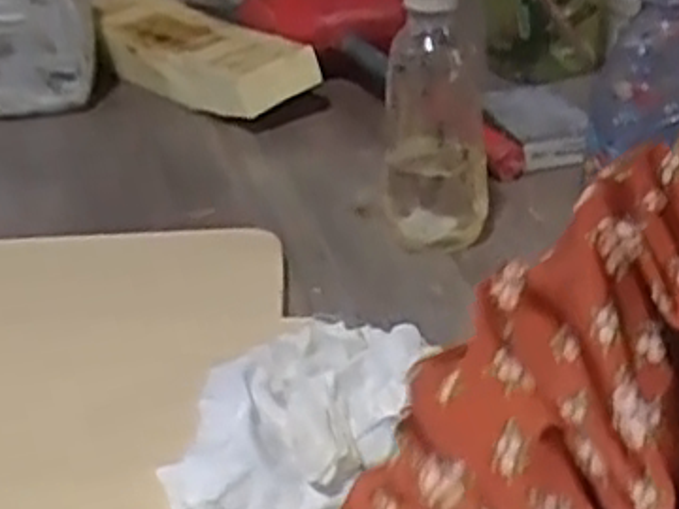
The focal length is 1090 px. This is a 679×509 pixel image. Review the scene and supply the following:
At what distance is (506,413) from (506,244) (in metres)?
0.438

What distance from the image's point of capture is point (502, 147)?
747mm

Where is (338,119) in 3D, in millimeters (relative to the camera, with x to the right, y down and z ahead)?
(0, -104, 849)

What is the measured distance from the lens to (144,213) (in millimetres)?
813

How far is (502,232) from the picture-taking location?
2.256 feet

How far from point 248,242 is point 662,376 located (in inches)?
16.07

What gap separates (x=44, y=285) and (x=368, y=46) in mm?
408

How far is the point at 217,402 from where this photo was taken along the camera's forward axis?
440 mm

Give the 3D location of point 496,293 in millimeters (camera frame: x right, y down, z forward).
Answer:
(45, 11, 306)

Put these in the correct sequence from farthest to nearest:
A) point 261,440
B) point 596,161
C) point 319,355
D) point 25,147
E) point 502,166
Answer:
point 25,147 > point 502,166 > point 596,161 > point 319,355 > point 261,440

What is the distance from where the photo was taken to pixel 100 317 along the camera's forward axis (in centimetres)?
57.8

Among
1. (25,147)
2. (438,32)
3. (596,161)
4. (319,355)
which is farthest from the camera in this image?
(25,147)

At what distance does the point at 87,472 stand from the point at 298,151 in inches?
15.11

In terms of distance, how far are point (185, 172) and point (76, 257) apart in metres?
0.168

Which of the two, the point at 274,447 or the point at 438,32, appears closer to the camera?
the point at 274,447

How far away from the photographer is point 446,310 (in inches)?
23.56

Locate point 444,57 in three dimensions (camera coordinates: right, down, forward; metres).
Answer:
(0.060, -0.113, 0.623)

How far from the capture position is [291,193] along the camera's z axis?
0.723m

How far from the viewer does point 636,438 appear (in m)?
0.259

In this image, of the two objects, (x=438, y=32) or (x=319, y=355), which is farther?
(x=438, y=32)

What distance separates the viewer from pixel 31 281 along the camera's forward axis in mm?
601

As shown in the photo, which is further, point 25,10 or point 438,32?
point 25,10

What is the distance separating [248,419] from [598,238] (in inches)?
7.76
